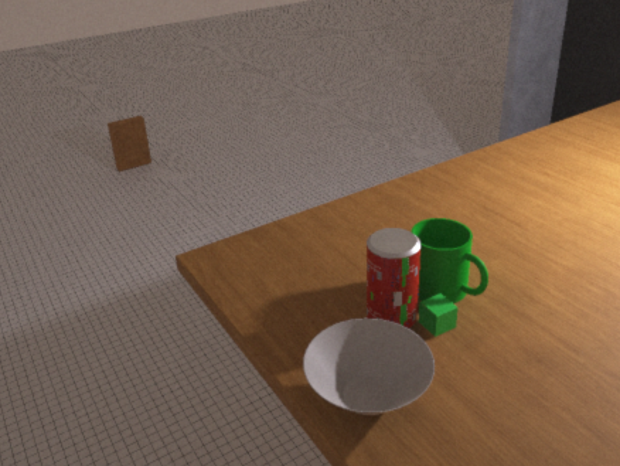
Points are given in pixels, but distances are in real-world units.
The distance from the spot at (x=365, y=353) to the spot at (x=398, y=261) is 115 millimeters.
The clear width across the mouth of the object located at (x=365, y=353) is 141 millimeters.
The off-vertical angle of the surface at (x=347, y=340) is 40°.
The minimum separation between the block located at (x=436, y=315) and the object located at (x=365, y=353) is 64 millimeters.
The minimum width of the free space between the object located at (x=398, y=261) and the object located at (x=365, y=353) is 36 millimeters.
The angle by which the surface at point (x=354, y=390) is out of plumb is 89°.
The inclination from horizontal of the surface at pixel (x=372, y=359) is 49°.
